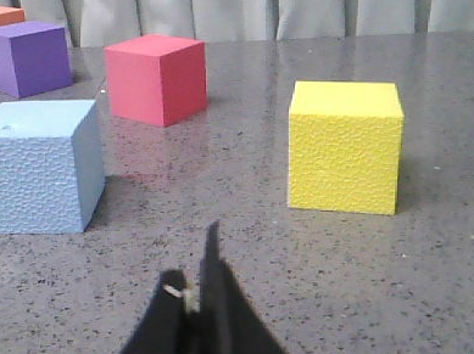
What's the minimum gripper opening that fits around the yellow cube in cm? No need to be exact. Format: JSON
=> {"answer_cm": 6}
